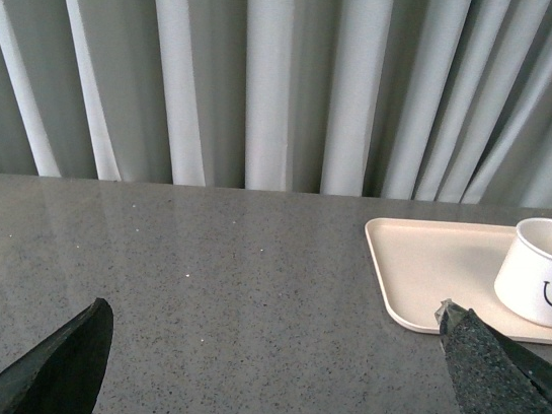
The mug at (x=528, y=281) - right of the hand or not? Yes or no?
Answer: yes
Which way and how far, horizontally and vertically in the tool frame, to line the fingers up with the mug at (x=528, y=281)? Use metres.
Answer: 0.28 metres to the right and 0.17 metres down
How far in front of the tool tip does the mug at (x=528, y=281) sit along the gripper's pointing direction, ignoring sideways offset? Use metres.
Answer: 0.24 metres
